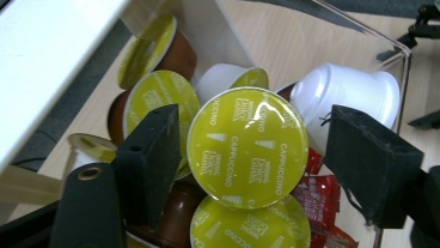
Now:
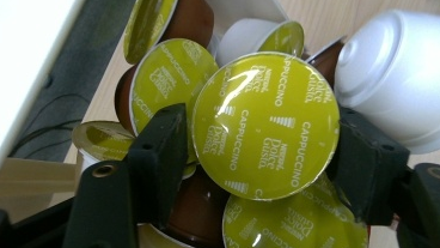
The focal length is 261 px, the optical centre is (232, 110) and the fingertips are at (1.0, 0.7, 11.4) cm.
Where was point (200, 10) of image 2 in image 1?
[187, 52]
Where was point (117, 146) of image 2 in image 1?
[107, 154]
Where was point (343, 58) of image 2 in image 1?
[294, 94]
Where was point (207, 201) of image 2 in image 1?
[178, 212]
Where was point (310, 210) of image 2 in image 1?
[265, 215]
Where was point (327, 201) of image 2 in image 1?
[279, 209]
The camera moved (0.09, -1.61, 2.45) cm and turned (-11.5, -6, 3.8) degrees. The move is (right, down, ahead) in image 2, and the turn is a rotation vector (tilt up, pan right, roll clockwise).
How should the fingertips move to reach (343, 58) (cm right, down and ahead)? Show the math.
In image 1: (294, 94)
Lens distortion: small
With the camera's turn undone = (294, 94) rotated by (11.5, 6, -3.8) degrees = (323, 33)
Parallax in y = 33 − 58 = -25 px
Pixels from centre = 33 − 110 = -77 px
Depth = (focal length × move down − pixels from centre × move ahead) / parallax = (261 × (-1.61) − (-77) × 2.45) / (-25) = (-420.21 − (-188.65)) / (-25) = -231.56 / (-25) = 9.3 cm
Right of the camera = (x − centre x) × depth / focal length = (343 − 232) × 9.3 / 261 = 4.0 cm
Down from the camera = (y − centre y) × depth / focal length = (58 − 110) × 9.3 / 261 = -1.9 cm
From the fingertips = (right, down, depth) − fingertips = (4.0, -1.9, 9.3) − (1.0, 0.7, 11.4) = (3.0, -2.6, -2.1) cm
Between the fingers? no
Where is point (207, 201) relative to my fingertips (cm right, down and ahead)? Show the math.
In image 1: (178, 212)
Lens distortion: small
With the camera's turn undone = (178, 212) rotated by (11.5, 6, -3.8) degrees = (213, 156)
Parallax in y = 156 − 201 = -45 px
Pixels from centre = 156 − 110 = 46 px
Depth = (focal length × move down − pixels from centre × move ahead) / parallax = (261 × (-1.61) − 46 × 2.45) / (-45) = (-420.21 − 112.7) / (-45) = -532.91 / (-45) = 11.8 cm
Right of the camera = (x − centre x) × depth / focal length = (207 − 232) × 11.8 / 261 = -1.1 cm
Down from the camera = (y − centre y) × depth / focal length = (201 − 110) × 11.8 / 261 = 4.1 cm
From the fingertips = (right, down, depth) − fingertips = (-1.1, 4.1, 11.8) − (1.0, 0.7, 11.4) = (-2.1, 3.4, 0.4) cm
Between the fingers? no
